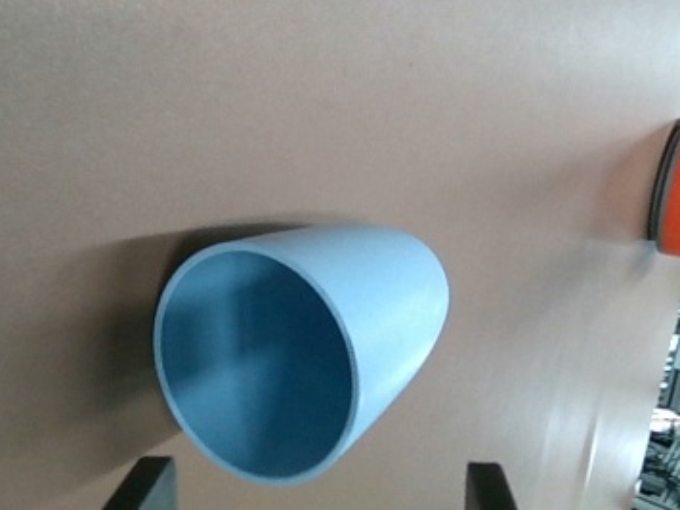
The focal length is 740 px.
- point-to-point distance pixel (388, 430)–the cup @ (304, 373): 15.0 centimetres.
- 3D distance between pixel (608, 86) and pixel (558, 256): 15.4 centimetres.
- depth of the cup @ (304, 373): 28.8 centimetres.
